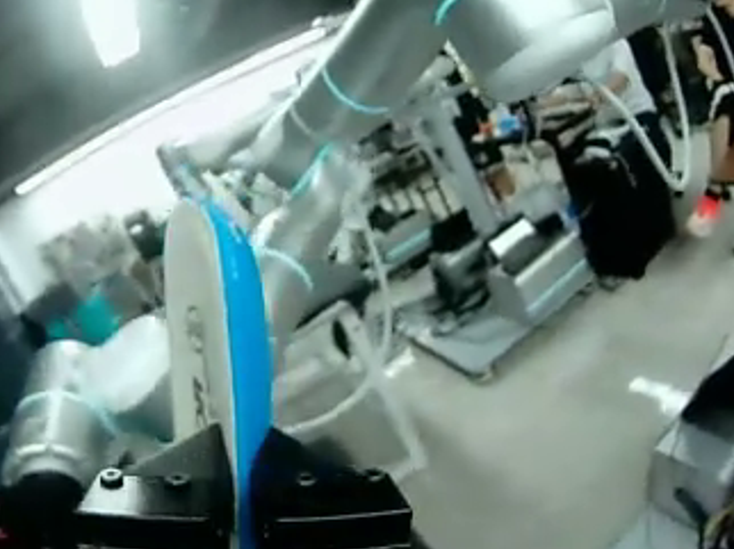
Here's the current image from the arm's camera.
Input: Point column 653, row 288 vs the insole at column 231, row 363, which is nearer the lens?
[A] the insole at column 231, row 363 [B] point column 653, row 288
Output: A
Input: How far does the camera sit from point column 58, row 488?
[A] 29 cm [B] 63 cm
Output: A
Input: Based on this photo, what's the distance between point column 356, row 62 and the insole at column 231, row 363?
[A] 143 cm [B] 21 cm [C] 76 cm [D] 40 cm
Output: D
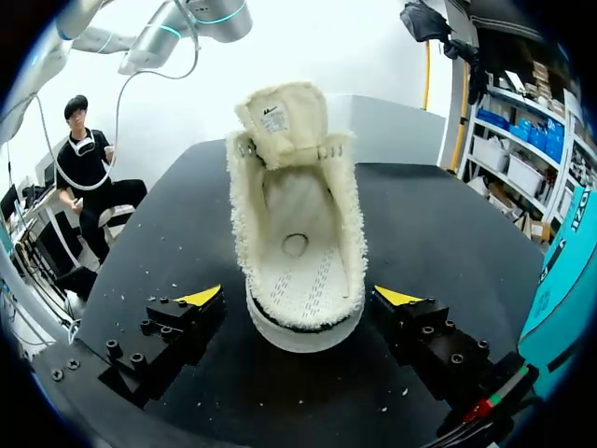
Input: Point column 423, row 103 vs point column 337, row 126, which is nearer the lens?
[A] point column 423, row 103 [B] point column 337, row 126
Output: B
Input: How far does the camera sit from point column 419, row 90?
[A] 134 cm [B] 197 cm [C] 91 cm [D] 289 cm
Output: A
Input: Based on this photo, what's the distance between point column 337, row 126 and point column 423, row 103?
[A] 239 cm [B] 119 cm
Output: B
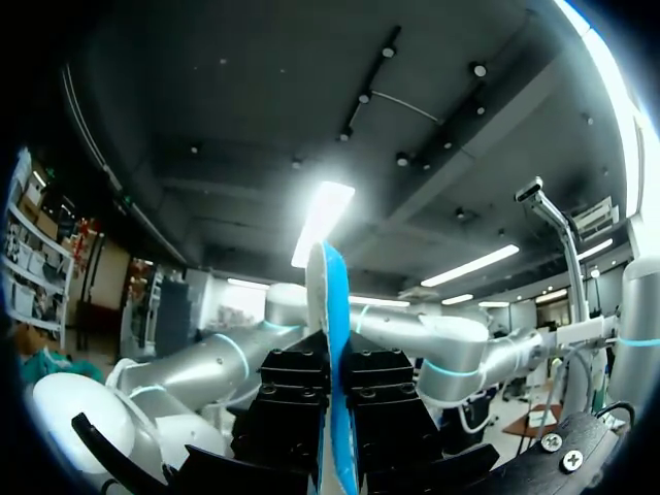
Input: Point column 373, row 194 vs point column 257, row 256, which is nearer the lens?
[A] point column 257, row 256 [B] point column 373, row 194
Output: B
Input: How far does the camera sit from point column 218, row 117?
[A] 89 cm [B] 166 cm
Output: B
Input: Based on this photo, what's the distance between point column 229, row 196 and point column 272, row 192?
[A] 99 cm [B] 67 cm
Output: B
